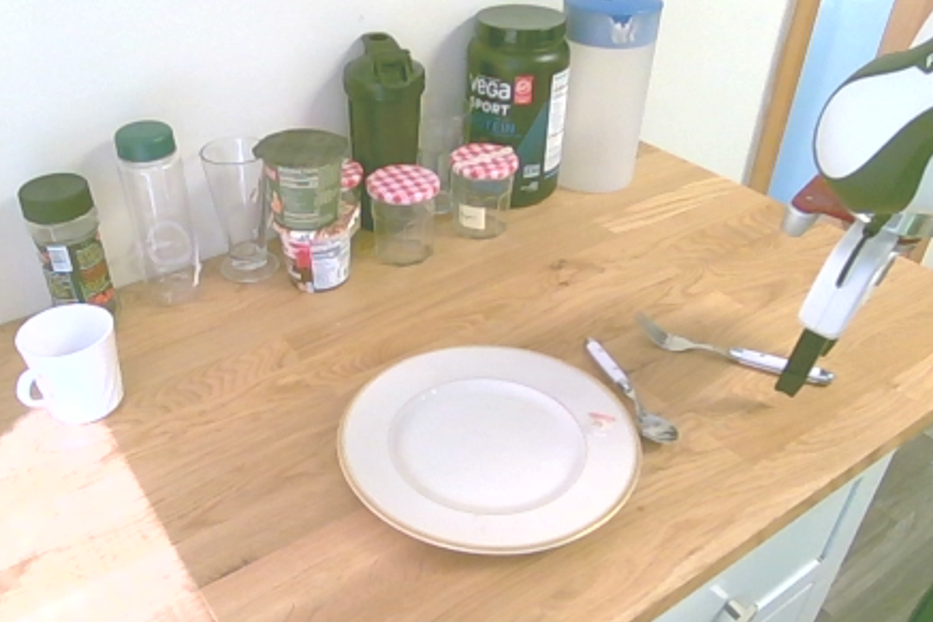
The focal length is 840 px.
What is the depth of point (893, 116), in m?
0.509
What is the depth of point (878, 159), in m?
0.520
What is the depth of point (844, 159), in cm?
54.2
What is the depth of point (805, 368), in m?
0.739
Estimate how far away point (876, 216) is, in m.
0.641
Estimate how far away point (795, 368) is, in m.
0.747
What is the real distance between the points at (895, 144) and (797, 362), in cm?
27.4
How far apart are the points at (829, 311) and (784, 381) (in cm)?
12.3
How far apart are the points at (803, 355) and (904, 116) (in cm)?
27.7
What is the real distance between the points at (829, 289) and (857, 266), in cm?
2.6
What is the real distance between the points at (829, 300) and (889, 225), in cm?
7.5
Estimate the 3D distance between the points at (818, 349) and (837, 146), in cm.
23.0
